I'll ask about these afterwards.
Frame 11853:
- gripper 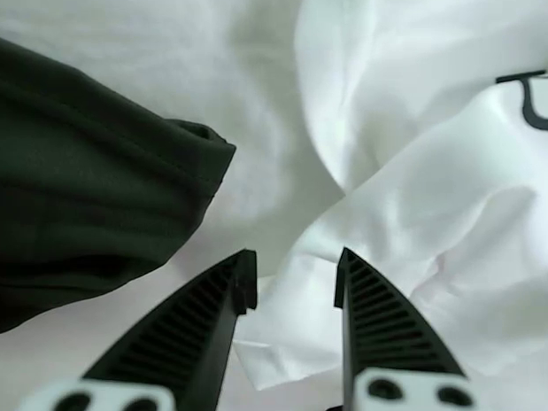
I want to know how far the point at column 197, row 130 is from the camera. 0.128 m
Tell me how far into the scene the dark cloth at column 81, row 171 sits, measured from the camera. 0.126 m
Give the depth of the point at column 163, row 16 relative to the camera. 0.113 m
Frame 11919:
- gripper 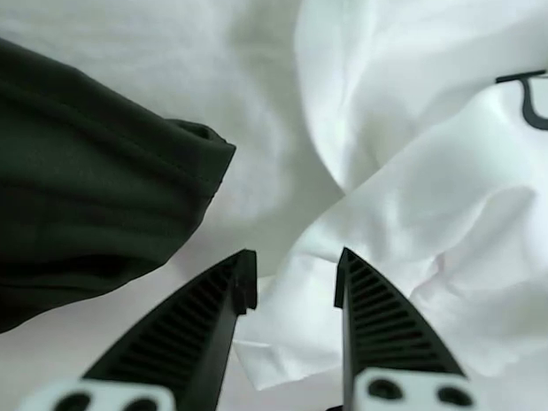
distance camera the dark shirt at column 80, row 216 0.135 m
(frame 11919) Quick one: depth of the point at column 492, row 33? 0.124 m
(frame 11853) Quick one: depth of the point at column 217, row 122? 0.132 m
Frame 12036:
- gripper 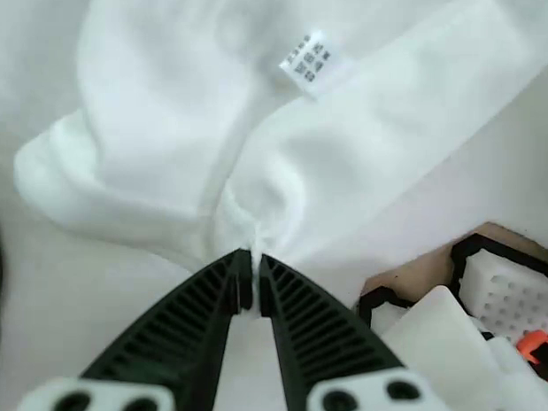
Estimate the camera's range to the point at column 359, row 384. 0.076 m
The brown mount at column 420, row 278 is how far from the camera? 0.216 m
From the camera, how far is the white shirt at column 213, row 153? 0.157 m
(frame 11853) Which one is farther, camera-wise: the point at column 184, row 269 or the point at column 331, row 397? the point at column 331, row 397
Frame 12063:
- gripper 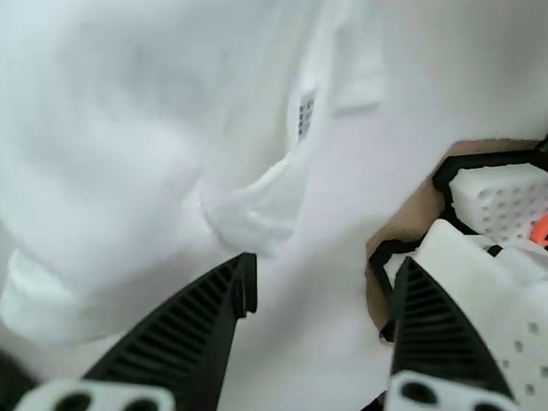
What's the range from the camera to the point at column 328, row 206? 0.188 m
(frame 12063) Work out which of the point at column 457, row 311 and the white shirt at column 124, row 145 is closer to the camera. the point at column 457, row 311
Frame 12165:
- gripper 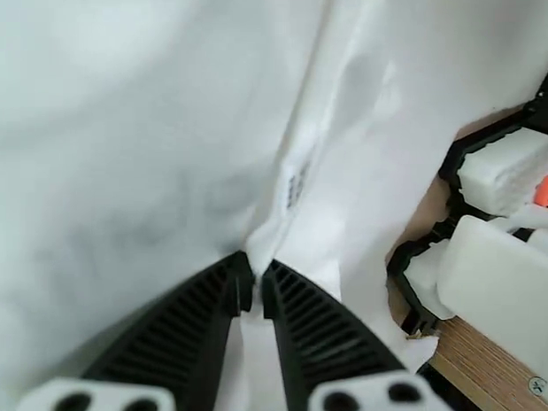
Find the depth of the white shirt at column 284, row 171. 0.126 m
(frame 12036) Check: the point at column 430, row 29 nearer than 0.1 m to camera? no
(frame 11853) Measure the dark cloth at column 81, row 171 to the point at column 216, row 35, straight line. 0.059 m
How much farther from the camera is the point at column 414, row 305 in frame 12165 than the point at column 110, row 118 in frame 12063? 0.077 m
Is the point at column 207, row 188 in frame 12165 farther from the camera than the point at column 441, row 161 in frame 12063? no
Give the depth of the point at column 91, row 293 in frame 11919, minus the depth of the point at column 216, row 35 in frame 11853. 0.036 m
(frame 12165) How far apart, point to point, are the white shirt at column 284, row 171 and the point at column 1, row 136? 0.074 m
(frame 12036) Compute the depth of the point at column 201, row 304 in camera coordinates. 0.106 m
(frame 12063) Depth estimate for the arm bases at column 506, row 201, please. 0.205 m
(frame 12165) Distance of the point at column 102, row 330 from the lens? 0.117 m
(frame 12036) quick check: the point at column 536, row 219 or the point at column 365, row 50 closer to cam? the point at column 365, row 50
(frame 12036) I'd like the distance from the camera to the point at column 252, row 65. 0.147 m
